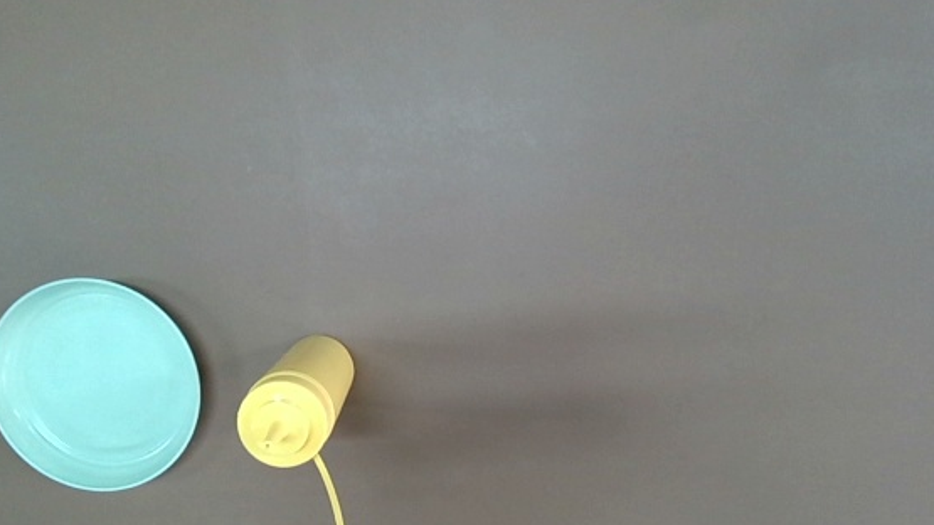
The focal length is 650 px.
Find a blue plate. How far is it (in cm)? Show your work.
Position in the image: (91, 372)
Edges: (92, 280), (92, 490)
Apparent span = 490 - 280 = 210 px
True span ≈ 19.9 cm
Depth = focal length · true span / apparent span = 650 · 19.9 / 210 = 61.6 cm
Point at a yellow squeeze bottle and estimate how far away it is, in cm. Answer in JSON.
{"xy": [290, 411], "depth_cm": 43.2}
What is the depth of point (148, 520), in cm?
63.4
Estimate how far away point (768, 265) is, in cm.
56.9
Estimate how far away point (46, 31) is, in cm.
55.4
